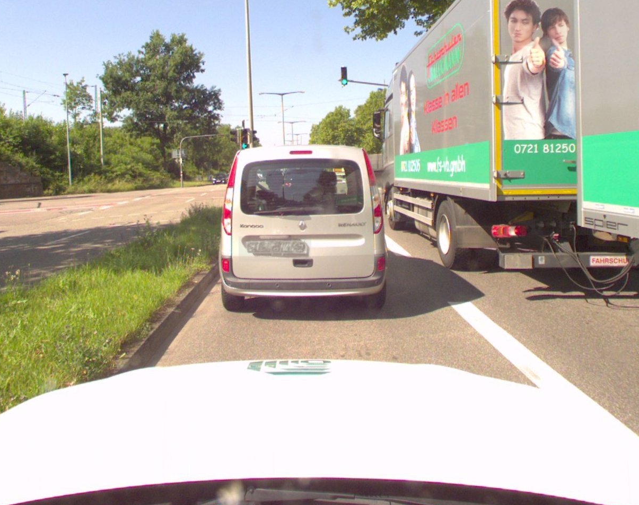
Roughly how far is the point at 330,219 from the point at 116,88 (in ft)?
228

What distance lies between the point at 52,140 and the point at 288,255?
148ft

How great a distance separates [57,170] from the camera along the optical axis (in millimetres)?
43087

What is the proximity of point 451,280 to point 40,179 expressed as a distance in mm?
41714

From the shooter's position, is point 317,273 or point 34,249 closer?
point 317,273

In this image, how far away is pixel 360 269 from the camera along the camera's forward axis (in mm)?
5210

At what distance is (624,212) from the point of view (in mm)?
3566

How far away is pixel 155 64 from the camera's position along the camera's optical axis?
65580 millimetres

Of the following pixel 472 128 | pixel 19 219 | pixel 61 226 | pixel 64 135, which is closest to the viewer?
pixel 472 128

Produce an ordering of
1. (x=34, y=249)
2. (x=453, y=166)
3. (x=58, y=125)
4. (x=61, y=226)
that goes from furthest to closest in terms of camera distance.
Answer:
(x=58, y=125)
(x=61, y=226)
(x=34, y=249)
(x=453, y=166)

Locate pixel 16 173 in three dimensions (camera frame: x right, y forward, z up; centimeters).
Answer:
(-2429, 3904, 610)

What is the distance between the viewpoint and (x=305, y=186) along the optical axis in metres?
5.02

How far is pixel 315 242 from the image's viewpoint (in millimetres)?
5158

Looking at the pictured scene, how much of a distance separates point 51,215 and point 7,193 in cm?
2044

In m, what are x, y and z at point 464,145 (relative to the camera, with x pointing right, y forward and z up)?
(1.82, 6.56, 1.35)

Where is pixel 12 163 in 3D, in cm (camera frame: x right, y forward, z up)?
(-2453, 3882, 692)

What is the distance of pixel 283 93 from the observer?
57.3 meters

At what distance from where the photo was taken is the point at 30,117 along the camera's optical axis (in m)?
50.7

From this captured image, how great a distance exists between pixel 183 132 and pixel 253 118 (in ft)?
149

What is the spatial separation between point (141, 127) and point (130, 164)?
72.3ft

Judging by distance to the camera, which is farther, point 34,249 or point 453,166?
point 34,249

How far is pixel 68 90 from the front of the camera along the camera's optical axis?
5024 centimetres

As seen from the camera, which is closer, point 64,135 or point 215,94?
point 64,135
